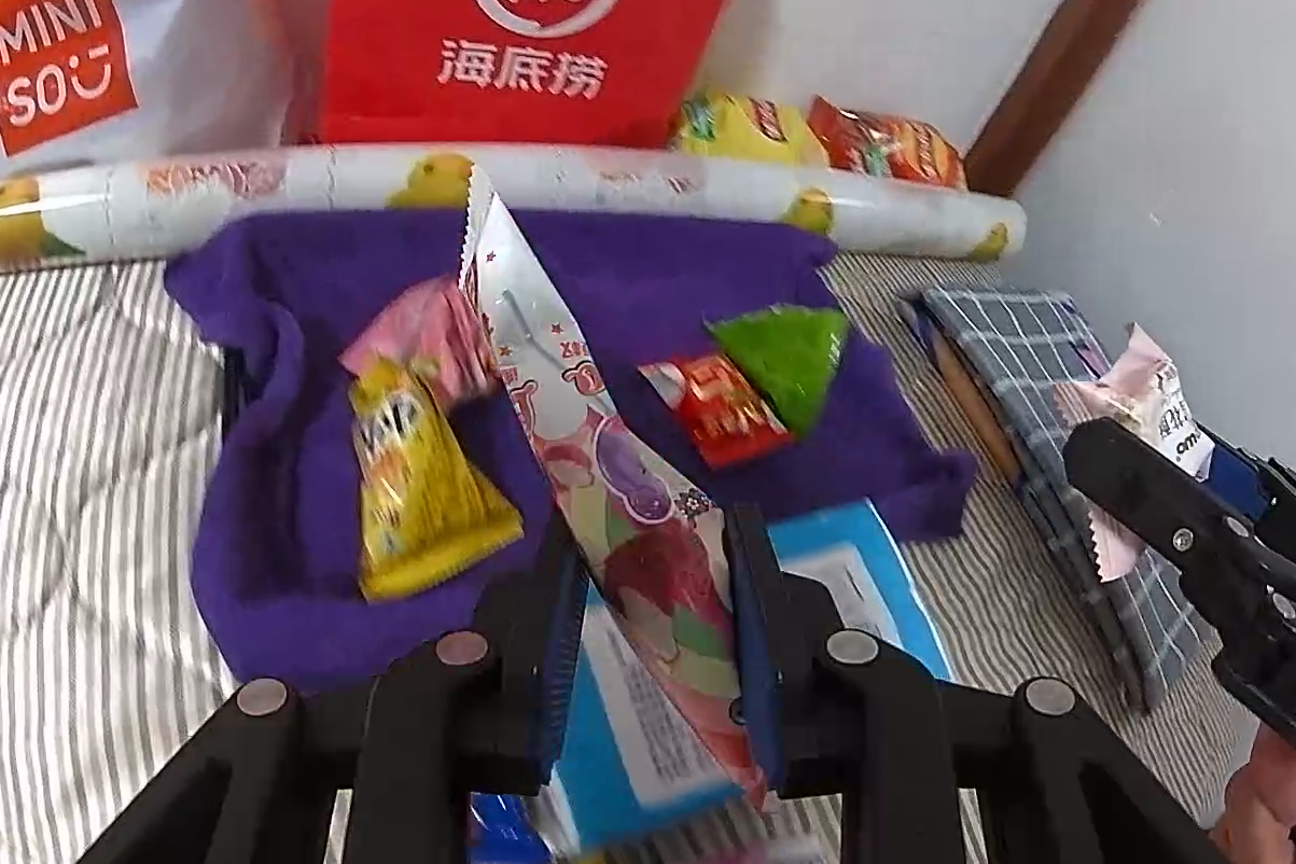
To put a marker next to the yellow packet @ (422, 479) on the side nearest the small red packet @ (719, 409), should it go on the left or right of the yellow packet @ (422, 479) in the photo? Right.
Exchanging the small red packet @ (719, 409) with the pink wrapper, does the pink wrapper travel toward the image's right or left side? Right.
If the photo were flipped vertically, which side would the pink wrapper be on, right or left? Left.
To get the pink wrapper sharp after focusing on the long pink candy packet @ (605, 458), would the focus have to move closer in? No.
